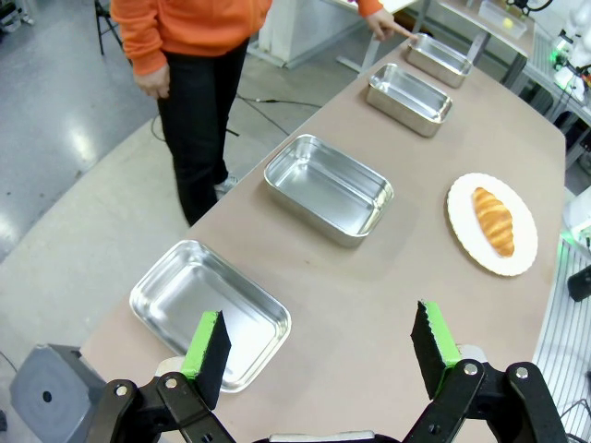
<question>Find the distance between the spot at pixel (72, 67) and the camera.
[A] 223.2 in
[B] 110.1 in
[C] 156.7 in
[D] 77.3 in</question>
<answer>D</answer>
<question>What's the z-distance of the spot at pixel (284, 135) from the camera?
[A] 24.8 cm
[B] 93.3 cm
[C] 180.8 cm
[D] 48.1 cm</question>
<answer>C</answer>
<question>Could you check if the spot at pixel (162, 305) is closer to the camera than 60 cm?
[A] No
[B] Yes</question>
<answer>B</answer>
